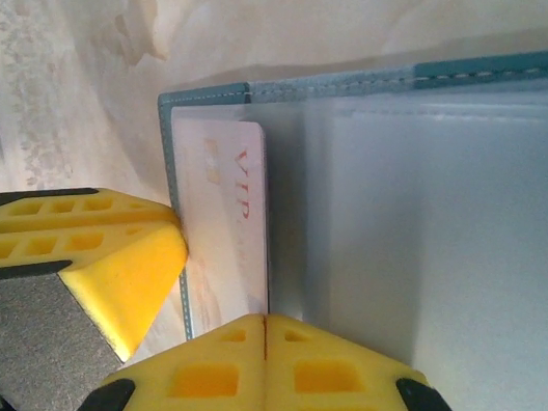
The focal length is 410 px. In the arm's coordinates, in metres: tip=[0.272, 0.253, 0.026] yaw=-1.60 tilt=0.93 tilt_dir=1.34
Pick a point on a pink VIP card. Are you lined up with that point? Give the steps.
Pink VIP card: pixel (219, 153)
Going straight down, the gripper lands at: (314, 312)
Error right in the image ≈ -0.021 m
Error up in the image ≈ 0.038 m
Image right, in the arm's axes = (cos(yaw), sin(yaw)) = (cos(-1.60), sin(-1.60)) = (-0.029, -1.000)
Image up, in the arm's axes = (-sin(yaw), cos(yaw)) = (1.000, -0.029)
Move = error right × image right + error up × image up = -0.021 × (-0.029, -1.000) + 0.038 × (1.000, -0.029) = (0.039, 0.020) m
Goal = tip + move = (0.272, 0.253) + (0.039, 0.020) = (0.311, 0.273) m
Length of the move = √(0.039² + 0.020²) = 0.044 m
Lined up (within 0.02 m)? 0.044 ≥ 0.02, so no
